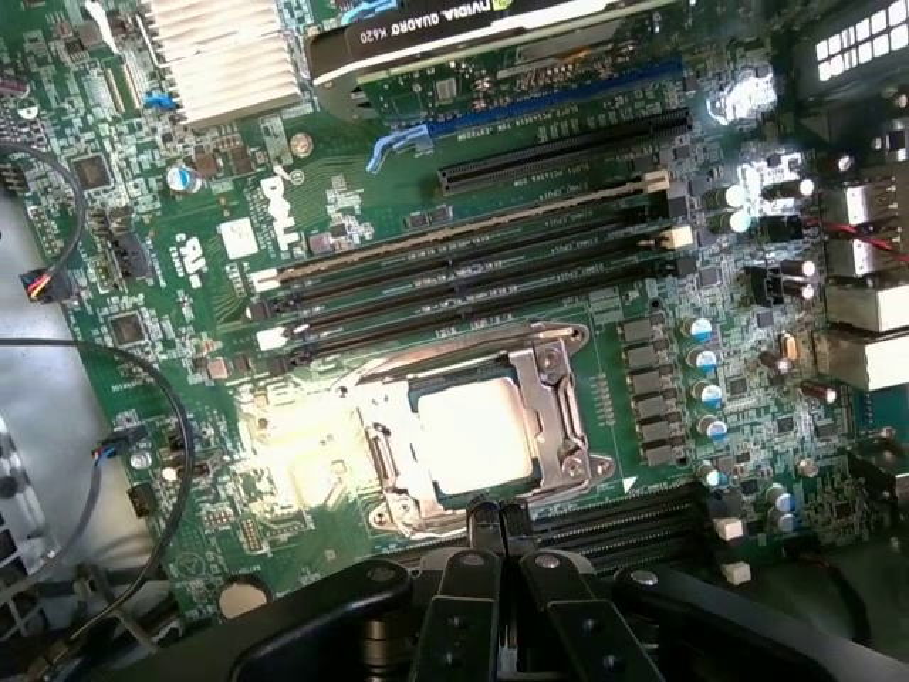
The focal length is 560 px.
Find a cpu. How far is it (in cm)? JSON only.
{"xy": [475, 435], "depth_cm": 21.6}
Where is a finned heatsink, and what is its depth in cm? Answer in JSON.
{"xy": [215, 57], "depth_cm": 18.6}
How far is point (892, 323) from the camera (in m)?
0.19
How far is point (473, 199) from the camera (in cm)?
20.6
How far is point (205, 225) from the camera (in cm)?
20.7
